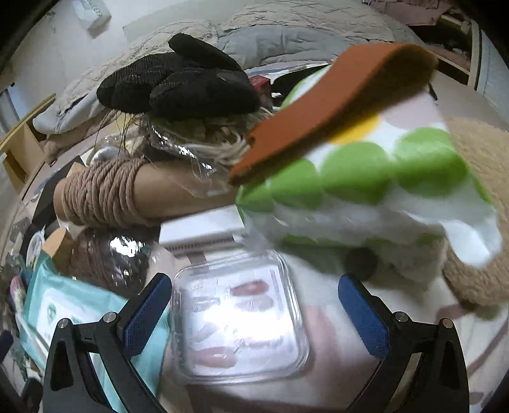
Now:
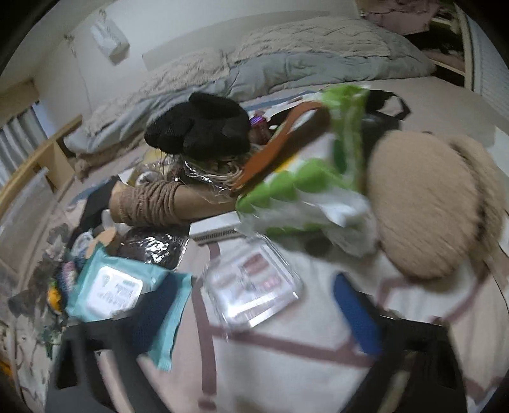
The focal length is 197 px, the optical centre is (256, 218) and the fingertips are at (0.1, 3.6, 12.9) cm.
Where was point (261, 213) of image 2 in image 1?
[288, 214]
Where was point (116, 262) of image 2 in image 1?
[62, 286]
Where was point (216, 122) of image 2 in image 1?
[207, 71]
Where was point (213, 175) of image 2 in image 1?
[198, 145]
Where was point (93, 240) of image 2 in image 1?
[44, 244]
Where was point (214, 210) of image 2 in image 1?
[197, 204]
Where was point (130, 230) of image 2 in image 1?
[81, 232]
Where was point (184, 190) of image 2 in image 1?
[150, 171]
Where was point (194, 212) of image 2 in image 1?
[166, 207]
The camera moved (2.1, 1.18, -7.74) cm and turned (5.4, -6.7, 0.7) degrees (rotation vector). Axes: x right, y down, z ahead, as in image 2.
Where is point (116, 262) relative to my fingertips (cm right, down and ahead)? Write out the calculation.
In image 1: (62, 286)
Lens distortion: too large to triangulate
Estimated depth ≈ 17.1 cm
Right of the camera ≈ -15.2 cm
Down from the camera ≈ 4.8 cm
Offset = (right, down, depth) − fingertips = (-15.2, 4.8, 17.1) − (0.1, 3.6, 12.9) = (-15.3, 1.2, 4.2) cm
Between the fingers? no
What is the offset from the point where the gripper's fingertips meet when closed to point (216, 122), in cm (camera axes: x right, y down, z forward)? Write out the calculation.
In image 1: (207, 71)
Lens distortion: too large to triangulate
Estimated depth ≈ 20.4 cm
Right of the camera ≈ -4.5 cm
Down from the camera ≈ -11.1 cm
Offset = (right, down, depth) − fingertips = (-4.5, -11.1, 20.4) − (0.1, 3.6, 12.9) = (-4.6, -14.7, 7.5) cm
Between the fingers? no
